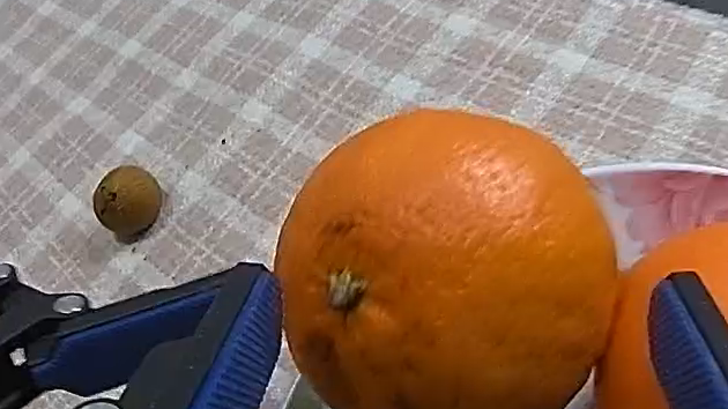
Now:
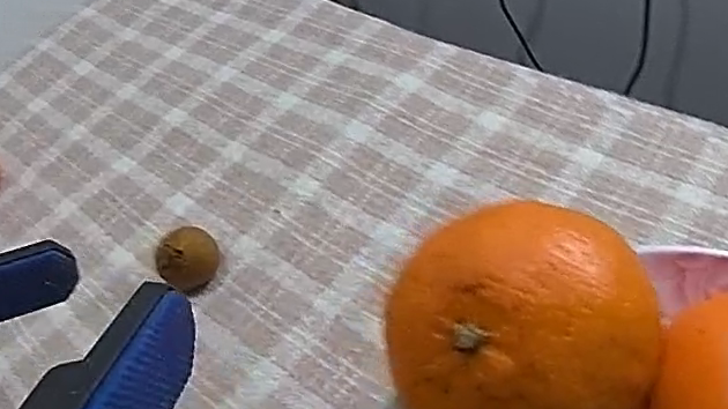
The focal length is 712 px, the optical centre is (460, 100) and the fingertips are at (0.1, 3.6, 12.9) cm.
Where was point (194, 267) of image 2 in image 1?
[132, 209]
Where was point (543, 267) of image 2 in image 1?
[433, 198]
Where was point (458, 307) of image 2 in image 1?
[330, 253]
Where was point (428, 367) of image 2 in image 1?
[309, 328]
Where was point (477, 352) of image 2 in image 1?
[355, 310]
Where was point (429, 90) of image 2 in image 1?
out of view
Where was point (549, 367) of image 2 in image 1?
[438, 329]
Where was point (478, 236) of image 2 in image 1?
[362, 160]
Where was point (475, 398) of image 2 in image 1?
[359, 366]
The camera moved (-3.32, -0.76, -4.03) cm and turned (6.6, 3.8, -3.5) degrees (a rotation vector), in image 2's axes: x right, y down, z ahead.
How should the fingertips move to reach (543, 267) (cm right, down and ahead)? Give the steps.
In image 1: (433, 198)
Lens distortion: small
Corrected for the turn = (433, 198) rotated by (-6.6, -3.8, 3.5) degrees = (376, 281)
Shift in x = 376 − 543 = -167 px
Pixels from centre = 376 − 460 = -84 px
Depth = (focal length × move right − pixels from centre × move ahead) ÷ shift = (712 × (-3.32) − (-84) × (-4.03)) ÷ (-167) = (-2363.84 − 338.52) ÷ (-167) = -2702.36 ÷ (-167) = 16.2 cm
Right of the camera = (x − centre x) × depth ÷ focal length = (543 − 460) × 16.2 ÷ 712 = 1.9 cm
Down from the camera = (y − centre y) × depth ÷ focal length = (267 − 100) × 16.2 ÷ 712 = 3.8 cm
Offset = (right, down, depth) − fingertips = (1.9, 3.8, 16.2) − (0.1, 3.6, 12.9) = (1.8, 0.2, 3.3) cm
If I closed now, would that point be between the fingertips? no
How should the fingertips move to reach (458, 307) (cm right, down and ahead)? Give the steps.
In image 1: (330, 253)
Lens distortion: small
Corrected for the turn = (330, 253) rotated by (-6.6, -3.8, 3.5) degrees = (263, 334)
Shift in x = 263 − 458 = -195 px
Pixels from centre = 263 − 460 = -197 px
Depth = (focal length × move right − pixels from centre × move ahead) ÷ shift = (712 × (-3.32) − (-197) × (-4.03)) ÷ (-195) = (-2363.84 − 793.91) ÷ (-195) = -3157.75 ÷ (-195) = 16.2 cm
Right of the camera ≈ -0.1 cm
Down from the camera ≈ 4.9 cm
Offset = (right, down, depth) − fingertips = (-0.1, 4.9, 16.2) − (0.1, 3.6, 12.9) = (-0.2, 1.3, 3.3) cm
If I closed now, would that point be between the fingertips? no
